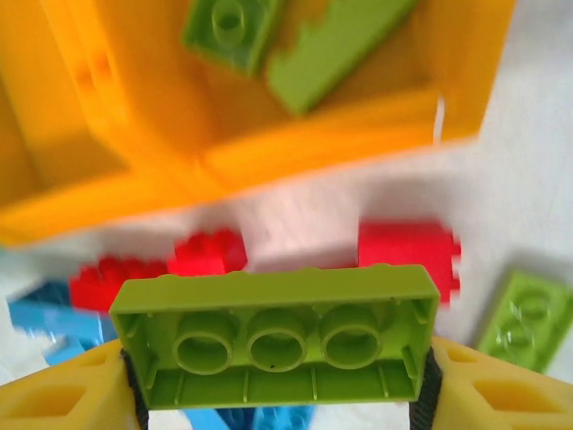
what depth is the point at (546, 380) at
I need it in millimetres.
The point at (546, 380) sits about 71 mm away.
Tell me the distance between the camera and the point at (497, 298). I need it in millimetres.
Depth: 195 mm.
camera to the point at (109, 96) distance pls
I need it in millimetres.
Close to 121 mm.
